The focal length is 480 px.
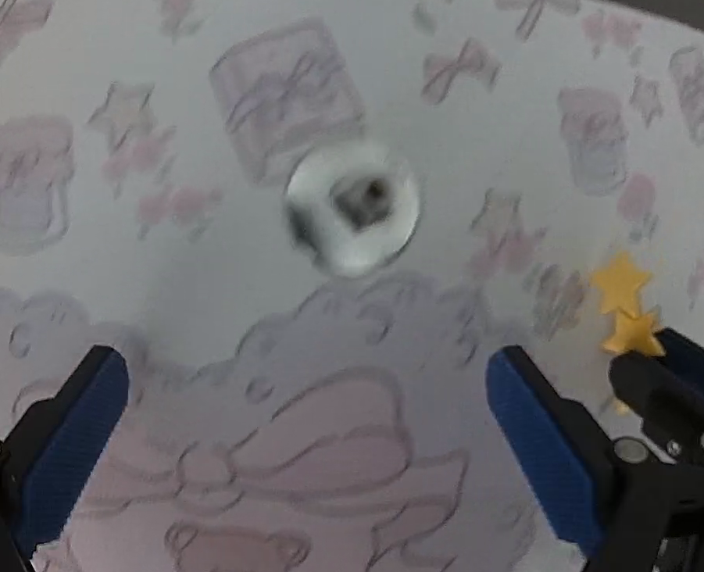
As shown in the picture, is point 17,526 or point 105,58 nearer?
point 17,526

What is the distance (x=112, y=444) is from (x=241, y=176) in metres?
0.086

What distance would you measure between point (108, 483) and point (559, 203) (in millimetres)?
173

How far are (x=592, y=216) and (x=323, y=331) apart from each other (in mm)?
108

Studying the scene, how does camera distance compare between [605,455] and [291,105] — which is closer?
[605,455]

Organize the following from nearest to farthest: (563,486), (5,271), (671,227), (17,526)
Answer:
(17,526) < (563,486) < (5,271) < (671,227)

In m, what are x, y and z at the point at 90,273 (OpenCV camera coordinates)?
(-0.071, -0.002, 0.118)

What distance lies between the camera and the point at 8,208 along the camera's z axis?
0.109m

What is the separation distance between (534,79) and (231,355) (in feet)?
0.449

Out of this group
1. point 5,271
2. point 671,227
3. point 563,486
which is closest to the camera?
point 563,486

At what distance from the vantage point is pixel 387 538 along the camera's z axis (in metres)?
0.152

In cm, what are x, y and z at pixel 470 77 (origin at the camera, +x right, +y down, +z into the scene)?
(4.1, -6.7, 14.5)

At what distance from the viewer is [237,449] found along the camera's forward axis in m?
0.134

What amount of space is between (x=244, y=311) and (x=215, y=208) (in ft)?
0.097

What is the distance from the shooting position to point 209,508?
0.132m

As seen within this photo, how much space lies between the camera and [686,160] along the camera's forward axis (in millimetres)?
181

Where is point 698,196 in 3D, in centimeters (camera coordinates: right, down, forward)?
(16.8, -3.6, 18.5)

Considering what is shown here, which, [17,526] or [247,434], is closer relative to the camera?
[17,526]

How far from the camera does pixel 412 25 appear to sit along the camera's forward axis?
13.8cm

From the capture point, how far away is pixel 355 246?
13.9 cm

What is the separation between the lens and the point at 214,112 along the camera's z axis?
0.407ft

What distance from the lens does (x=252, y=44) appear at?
0.410 feet

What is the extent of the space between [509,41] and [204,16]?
104 millimetres
